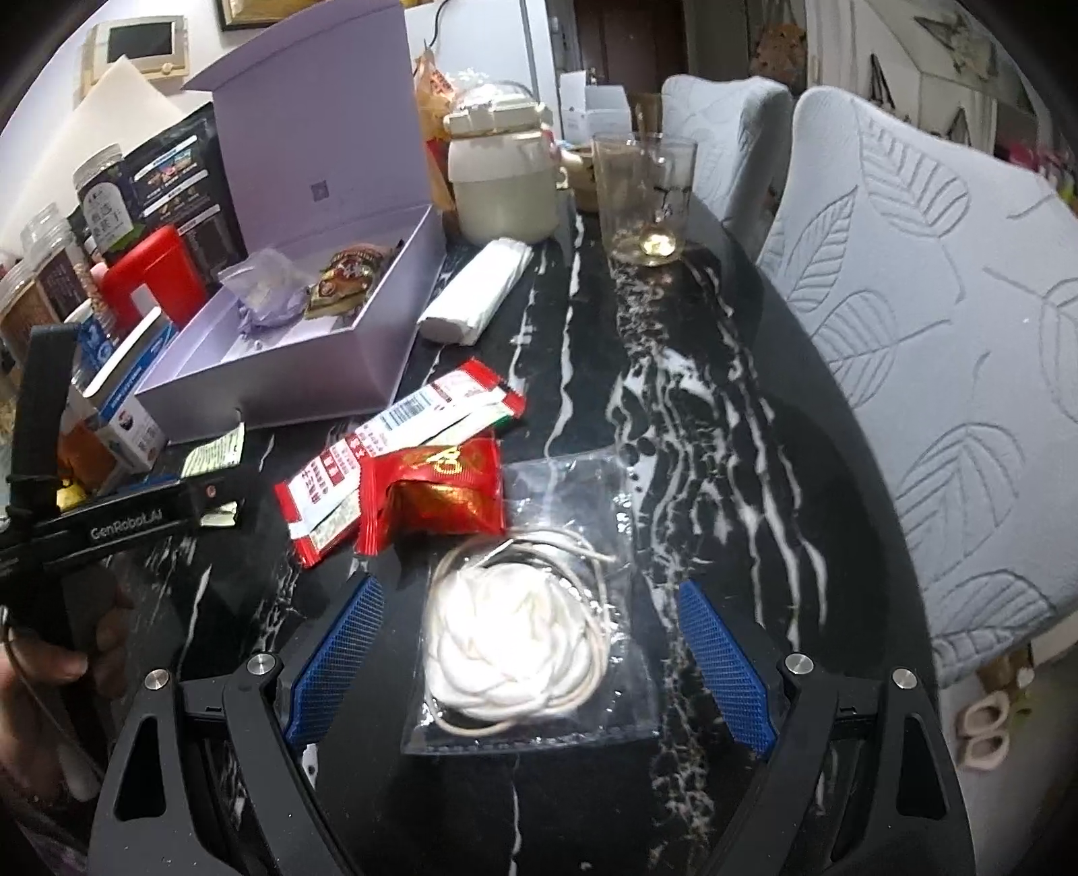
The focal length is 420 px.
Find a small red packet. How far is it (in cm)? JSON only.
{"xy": [439, 490], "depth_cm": 15.2}
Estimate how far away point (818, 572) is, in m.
0.142
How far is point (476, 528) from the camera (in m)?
0.153
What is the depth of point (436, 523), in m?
0.156
